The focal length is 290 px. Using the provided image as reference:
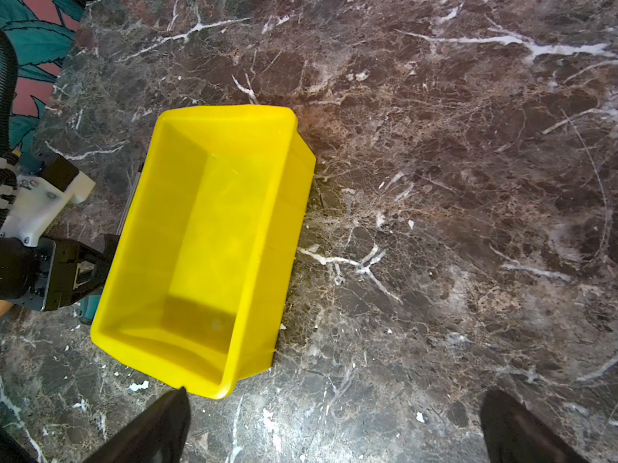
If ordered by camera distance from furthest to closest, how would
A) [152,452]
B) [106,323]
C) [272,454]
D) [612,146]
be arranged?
[106,323]
[272,454]
[612,146]
[152,452]

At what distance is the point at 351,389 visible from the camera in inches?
10.17

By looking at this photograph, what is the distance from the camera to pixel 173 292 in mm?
359

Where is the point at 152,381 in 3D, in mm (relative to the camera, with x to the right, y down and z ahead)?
(-179, 163, 352)

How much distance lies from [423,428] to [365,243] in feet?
0.503

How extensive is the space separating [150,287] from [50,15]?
0.651 metres

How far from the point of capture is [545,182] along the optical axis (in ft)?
0.757

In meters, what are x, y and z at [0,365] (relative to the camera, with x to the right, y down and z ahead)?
(-0.459, 0.188, 0.476)

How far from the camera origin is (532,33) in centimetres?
26.1

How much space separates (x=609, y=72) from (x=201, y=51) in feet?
1.584

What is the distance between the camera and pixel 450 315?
23.9 cm

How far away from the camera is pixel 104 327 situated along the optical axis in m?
0.301

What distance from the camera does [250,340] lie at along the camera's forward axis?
9.83 inches

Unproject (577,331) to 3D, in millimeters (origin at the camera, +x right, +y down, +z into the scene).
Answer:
(200, 70, 201)

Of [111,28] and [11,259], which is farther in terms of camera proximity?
[111,28]

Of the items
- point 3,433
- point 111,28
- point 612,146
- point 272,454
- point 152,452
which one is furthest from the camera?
point 111,28

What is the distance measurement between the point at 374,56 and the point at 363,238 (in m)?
0.197

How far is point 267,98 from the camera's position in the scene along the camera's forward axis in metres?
0.378

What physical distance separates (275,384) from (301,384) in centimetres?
2.9

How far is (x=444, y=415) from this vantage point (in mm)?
225

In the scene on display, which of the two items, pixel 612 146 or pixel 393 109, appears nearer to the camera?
pixel 612 146

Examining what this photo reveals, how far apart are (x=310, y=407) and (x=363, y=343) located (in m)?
0.075

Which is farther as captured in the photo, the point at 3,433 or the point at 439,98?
the point at 3,433
